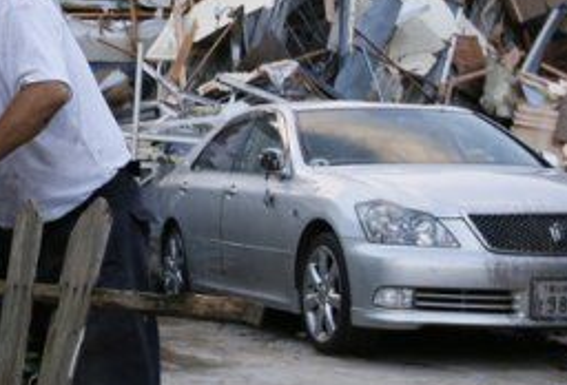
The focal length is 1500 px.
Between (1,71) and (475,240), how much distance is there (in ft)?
16.9

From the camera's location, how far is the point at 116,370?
3.78 m

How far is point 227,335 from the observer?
32.9 feet

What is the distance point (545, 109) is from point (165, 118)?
16.2ft

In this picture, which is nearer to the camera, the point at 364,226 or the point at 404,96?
the point at 364,226

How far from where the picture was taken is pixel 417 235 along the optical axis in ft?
28.4

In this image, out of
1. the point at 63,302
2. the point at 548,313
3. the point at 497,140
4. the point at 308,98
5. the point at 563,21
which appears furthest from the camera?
the point at 563,21

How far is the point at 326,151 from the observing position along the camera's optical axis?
990cm

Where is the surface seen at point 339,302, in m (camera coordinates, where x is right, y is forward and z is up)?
(0.33, 8.91, -0.65)

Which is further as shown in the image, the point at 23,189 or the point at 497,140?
the point at 497,140

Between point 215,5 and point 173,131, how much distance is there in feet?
11.9

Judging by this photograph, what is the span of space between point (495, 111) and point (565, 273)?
35.0 ft

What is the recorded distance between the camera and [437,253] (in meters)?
8.55

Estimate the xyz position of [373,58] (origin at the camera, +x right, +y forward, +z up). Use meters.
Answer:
(1.11, 18.87, 1.68)

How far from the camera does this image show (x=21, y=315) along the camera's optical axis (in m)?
3.63

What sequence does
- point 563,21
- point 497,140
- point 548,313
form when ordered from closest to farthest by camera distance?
point 548,313 → point 497,140 → point 563,21

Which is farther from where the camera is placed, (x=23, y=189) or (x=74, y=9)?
(x=74, y=9)

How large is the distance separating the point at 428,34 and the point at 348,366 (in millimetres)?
11293

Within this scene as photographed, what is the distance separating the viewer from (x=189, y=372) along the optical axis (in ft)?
27.2

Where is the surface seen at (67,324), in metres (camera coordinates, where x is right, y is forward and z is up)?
(-0.52, 3.58, -0.32)

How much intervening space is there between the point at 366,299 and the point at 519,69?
39.8 feet

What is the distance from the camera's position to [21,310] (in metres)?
3.63

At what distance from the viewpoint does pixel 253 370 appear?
8.40 metres
